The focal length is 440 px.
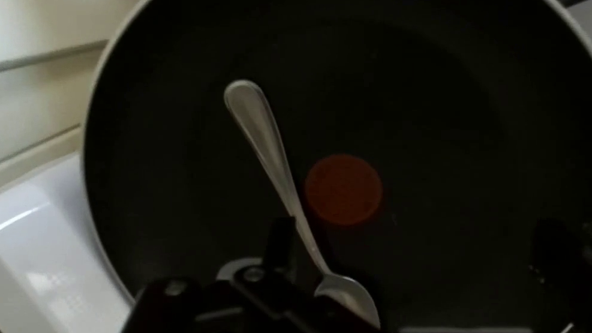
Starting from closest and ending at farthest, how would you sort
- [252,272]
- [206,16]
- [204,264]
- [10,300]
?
1. [252,272]
2. [206,16]
3. [10,300]
4. [204,264]

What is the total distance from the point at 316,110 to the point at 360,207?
61mm

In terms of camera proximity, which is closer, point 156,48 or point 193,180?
point 156,48

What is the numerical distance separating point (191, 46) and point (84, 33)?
300 mm

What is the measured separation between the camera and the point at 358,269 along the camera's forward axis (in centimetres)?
26.7

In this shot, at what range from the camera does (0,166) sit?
1.180 ft

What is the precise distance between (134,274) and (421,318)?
175mm

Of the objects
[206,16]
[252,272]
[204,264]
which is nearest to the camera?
[252,272]

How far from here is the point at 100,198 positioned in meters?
0.246

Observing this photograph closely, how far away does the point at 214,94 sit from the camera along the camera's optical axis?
9.35 inches

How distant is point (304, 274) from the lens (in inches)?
10.77

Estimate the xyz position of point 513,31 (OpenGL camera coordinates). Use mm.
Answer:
(90, 56, -178)

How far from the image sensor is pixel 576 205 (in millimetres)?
202

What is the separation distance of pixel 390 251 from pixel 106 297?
16.7 centimetres

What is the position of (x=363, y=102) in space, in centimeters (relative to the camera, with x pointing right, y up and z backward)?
(3.6, 3.3, -22.9)

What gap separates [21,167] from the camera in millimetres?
374

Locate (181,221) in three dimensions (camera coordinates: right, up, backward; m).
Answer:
(-0.068, -0.033, -0.269)

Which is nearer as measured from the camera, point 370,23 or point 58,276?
point 370,23

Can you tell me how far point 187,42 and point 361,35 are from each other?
8.2 cm

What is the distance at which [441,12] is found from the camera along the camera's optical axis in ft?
0.625

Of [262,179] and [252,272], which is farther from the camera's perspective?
[262,179]

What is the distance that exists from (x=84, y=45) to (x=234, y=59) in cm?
29.6

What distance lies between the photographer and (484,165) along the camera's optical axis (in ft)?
0.747
